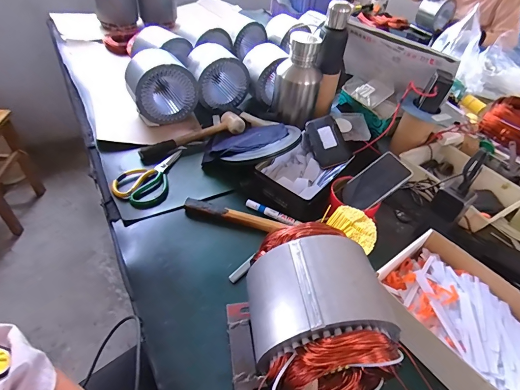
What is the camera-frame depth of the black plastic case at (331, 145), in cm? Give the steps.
Opposite edges: (314, 119), (338, 165)
Physical size parallel to the image plane ≈ 12.1 cm
Apparent size = √((338 - 314)² + (165 - 119)²) = 52 px
Focal length ≈ 320 px
Distance = focal length · physical size / apparent size = 320 · 12.1 / 52 = 74.5 cm
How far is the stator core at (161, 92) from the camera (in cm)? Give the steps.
Opposite edges: (158, 48), (158, 126)
Physical size parallel to the image plane ≈ 19.8 cm
Apparent size = 126 - 48 = 78 px
Distance = focal length · physical size / apparent size = 320 · 19.8 / 78 = 81.2 cm
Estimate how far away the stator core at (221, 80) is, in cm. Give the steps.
Opposite edges: (213, 43), (213, 109)
Physical size parallel to the image plane ≈ 18.4 cm
Apparent size = 109 - 43 = 66 px
Distance = focal length · physical size / apparent size = 320 · 18.4 / 66 = 89.2 cm
